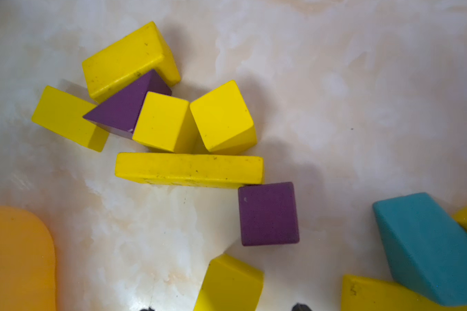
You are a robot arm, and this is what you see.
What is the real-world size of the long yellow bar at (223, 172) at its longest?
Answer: 89 millimeters.
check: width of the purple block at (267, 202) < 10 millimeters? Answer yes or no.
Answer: No.
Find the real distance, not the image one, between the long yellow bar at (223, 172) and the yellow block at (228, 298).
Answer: 62 millimeters.
